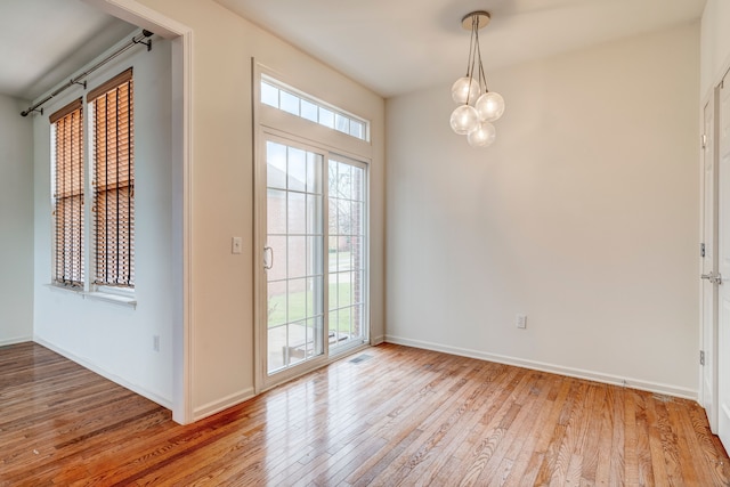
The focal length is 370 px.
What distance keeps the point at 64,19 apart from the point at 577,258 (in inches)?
178

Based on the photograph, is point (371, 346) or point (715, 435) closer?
point (715, 435)

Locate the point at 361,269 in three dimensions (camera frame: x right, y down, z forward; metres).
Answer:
(-0.04, 0.30, 4.15)

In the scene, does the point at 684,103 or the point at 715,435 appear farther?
the point at 684,103

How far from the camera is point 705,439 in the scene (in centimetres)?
222

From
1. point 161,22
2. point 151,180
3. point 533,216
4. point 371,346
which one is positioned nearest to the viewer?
point 161,22

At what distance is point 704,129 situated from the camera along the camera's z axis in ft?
8.57

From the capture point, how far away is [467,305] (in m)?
3.79

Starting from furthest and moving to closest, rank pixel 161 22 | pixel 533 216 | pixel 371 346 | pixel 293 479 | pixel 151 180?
pixel 371 346
pixel 533 216
pixel 151 180
pixel 161 22
pixel 293 479

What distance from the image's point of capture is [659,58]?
2.89m

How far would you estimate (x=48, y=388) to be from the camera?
301 centimetres

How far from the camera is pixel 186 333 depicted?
2.39 m

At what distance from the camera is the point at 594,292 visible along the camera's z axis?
3.16 m

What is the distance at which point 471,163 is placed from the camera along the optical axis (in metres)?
3.72

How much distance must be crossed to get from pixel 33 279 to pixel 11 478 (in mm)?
3500

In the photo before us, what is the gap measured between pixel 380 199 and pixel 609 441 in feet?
9.78

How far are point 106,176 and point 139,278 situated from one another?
1.17m

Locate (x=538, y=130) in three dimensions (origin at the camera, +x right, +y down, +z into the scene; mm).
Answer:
(1590, -1032, 3369)

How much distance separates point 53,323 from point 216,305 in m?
2.89

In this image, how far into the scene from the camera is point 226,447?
6.97 feet

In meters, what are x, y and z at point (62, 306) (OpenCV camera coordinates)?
(-3.22, 0.67, 3.92)

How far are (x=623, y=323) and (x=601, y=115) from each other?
5.72 feet

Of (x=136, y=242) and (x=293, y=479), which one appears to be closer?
(x=293, y=479)
